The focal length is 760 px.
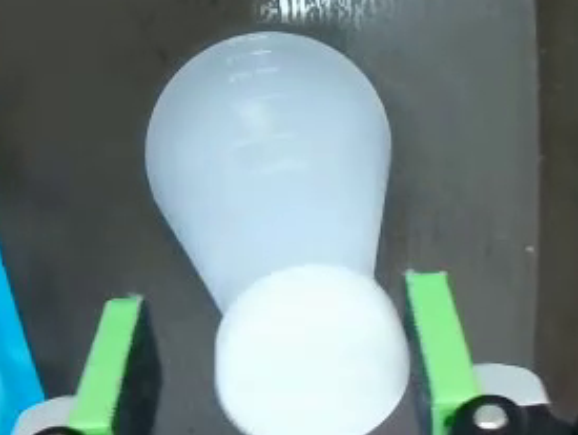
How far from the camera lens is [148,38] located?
9.87 inches

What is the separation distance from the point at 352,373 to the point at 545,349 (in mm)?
205

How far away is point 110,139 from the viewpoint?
10.41 inches

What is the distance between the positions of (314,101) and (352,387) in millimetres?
100

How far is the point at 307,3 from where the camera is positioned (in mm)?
251

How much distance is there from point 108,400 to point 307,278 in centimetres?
4.7

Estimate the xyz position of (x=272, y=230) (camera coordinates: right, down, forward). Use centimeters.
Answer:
(-0.3, 0.3, 16.3)

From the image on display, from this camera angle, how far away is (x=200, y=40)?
0.25m

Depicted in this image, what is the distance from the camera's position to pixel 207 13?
249mm

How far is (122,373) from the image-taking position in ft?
0.40

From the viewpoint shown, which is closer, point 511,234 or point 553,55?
point 553,55

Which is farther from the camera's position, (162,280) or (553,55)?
(162,280)

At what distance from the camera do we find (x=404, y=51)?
0.26 m

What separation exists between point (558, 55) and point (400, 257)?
97 mm

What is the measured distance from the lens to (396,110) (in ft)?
0.89

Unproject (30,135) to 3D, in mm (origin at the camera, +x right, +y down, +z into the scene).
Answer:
(-92, -28, 261)

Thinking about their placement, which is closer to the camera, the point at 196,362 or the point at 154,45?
the point at 154,45
